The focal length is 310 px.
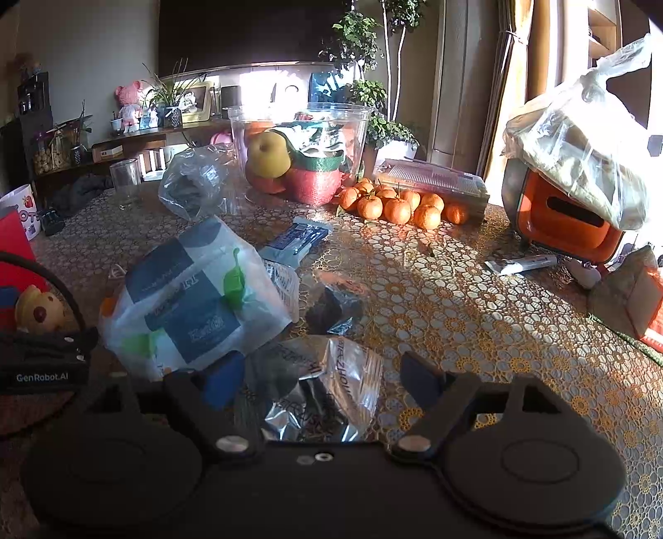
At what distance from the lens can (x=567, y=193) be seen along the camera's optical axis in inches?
10.63

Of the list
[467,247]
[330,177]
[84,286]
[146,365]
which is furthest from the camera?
[330,177]

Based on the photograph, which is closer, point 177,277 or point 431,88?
point 177,277

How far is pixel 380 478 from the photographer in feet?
0.157

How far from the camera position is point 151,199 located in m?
0.477

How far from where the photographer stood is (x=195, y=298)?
0.160 metres

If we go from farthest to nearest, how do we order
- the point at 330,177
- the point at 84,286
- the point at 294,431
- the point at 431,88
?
the point at 431,88, the point at 330,177, the point at 84,286, the point at 294,431

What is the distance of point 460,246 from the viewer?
367mm

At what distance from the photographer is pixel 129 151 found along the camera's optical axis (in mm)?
1588

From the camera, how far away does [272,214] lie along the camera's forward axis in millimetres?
416

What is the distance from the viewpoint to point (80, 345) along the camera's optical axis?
0.510ft

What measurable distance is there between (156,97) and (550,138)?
83.06 inches

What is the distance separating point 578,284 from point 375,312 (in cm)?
29.7

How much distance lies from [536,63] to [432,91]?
0.623 metres

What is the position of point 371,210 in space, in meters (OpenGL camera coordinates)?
(0.062, 0.096, -0.401)

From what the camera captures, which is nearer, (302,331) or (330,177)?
(302,331)

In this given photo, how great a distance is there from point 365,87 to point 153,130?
4.236 feet

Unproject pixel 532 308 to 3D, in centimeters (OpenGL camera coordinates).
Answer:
(21.6, -2.6, -26.7)

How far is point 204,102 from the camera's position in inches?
62.48

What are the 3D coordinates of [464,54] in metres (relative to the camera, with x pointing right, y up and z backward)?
(0.664, 1.084, -1.056)

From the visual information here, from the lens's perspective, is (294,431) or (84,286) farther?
(84,286)

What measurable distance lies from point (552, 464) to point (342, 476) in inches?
1.69

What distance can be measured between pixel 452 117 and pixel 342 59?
0.637 m
